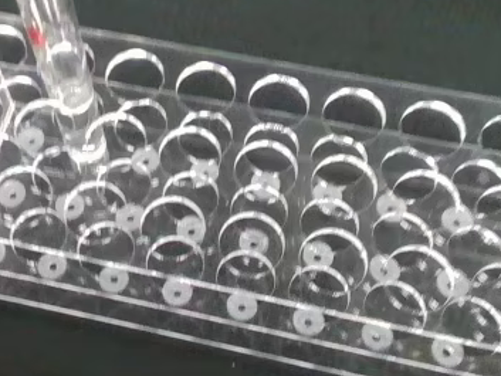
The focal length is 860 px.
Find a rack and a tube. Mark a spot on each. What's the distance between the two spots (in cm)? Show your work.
Rack: pixel (291, 247), depth: about 32.2 cm
Tube: pixel (43, 7), depth: about 24.6 cm
Offset across the image: about 11.5 cm
Depth offset = 32.2 - 24.6 = 7.6 cm
Total distance = sqrt(offset across the image^2 + depth offset^2) = sqrt(11.5^2 + 7.6^2) = 13.8 cm
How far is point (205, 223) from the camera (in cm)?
32.8
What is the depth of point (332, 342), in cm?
30.6
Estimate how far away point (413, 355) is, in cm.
30.2
